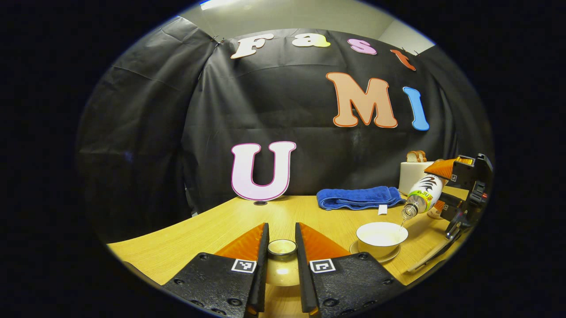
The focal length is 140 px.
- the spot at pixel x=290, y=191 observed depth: 25.0 inches
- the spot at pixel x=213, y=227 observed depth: 10.4 inches
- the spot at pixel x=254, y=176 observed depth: 25.6 inches
